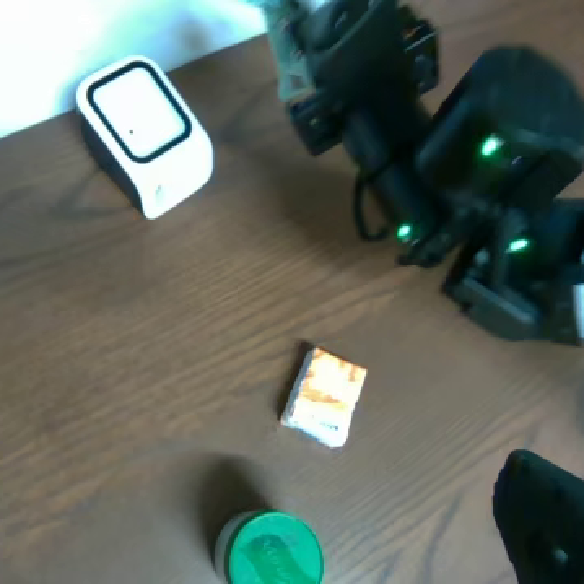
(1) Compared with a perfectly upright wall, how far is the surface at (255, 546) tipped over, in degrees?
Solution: 87°
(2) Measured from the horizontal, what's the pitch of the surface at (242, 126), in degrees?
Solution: 0°
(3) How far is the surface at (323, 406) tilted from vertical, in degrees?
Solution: 89°
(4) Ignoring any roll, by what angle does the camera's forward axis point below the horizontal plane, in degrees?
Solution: 64°
